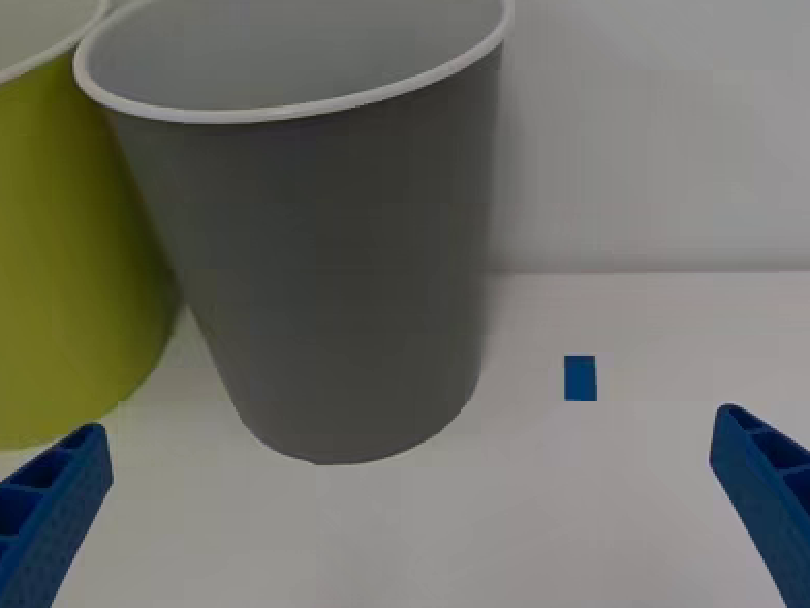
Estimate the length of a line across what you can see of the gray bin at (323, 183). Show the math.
Real span ≈ 17.0 cm
Edge pixels: (140, 189), (486, 221)
Span in the image = √((486 − 140)² + (221 − 189)²) = 347 px
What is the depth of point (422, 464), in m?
0.449
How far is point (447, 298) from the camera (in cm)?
41.4
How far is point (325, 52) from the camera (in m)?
0.490
